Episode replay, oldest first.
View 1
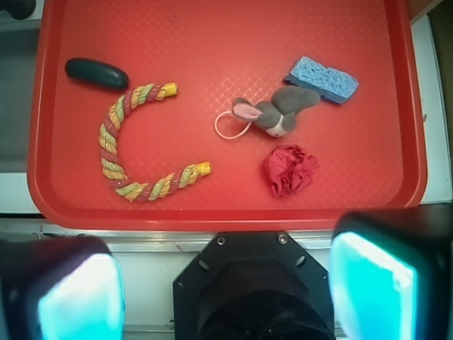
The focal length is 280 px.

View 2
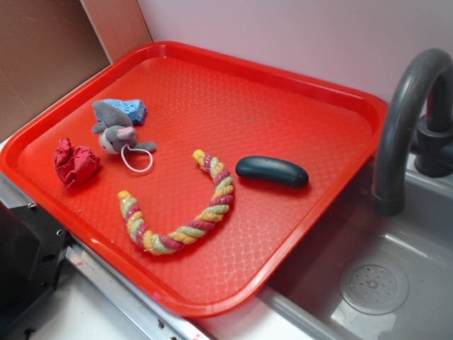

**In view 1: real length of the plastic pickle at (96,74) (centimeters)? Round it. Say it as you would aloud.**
seven centimetres

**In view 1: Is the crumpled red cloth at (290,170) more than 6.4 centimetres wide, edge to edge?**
no

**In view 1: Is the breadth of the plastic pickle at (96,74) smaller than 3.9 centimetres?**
yes

